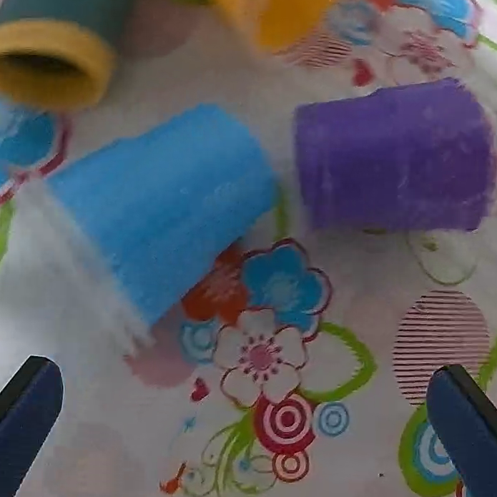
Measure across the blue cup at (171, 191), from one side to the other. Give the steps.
Actual size ≈ 5.1 cm
Opposite edges: (134, 138), (217, 255)
Size in pixels = √((217 − 134)² + (255 − 138)²) = 143 px
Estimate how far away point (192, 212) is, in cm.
14.2
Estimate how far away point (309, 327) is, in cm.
19.4
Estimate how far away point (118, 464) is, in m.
0.17
